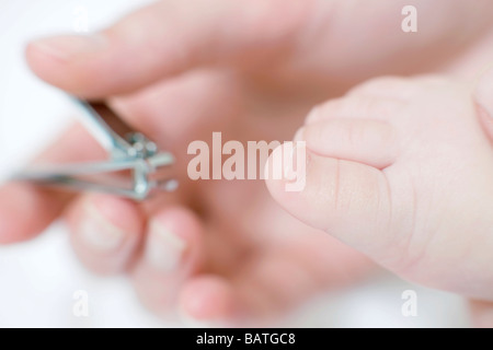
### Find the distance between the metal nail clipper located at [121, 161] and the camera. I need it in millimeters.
The metal nail clipper located at [121, 161] sits about 284 mm away.

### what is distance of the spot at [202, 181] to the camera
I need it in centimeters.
The depth is 36.5 cm.

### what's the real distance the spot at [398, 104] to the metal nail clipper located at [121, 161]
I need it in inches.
Roughly 3.3 in.

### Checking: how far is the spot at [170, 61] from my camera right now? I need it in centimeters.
I'd say 30.1 cm.

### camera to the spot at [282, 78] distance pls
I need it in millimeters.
The depth is 353 mm.

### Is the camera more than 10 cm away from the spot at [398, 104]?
yes

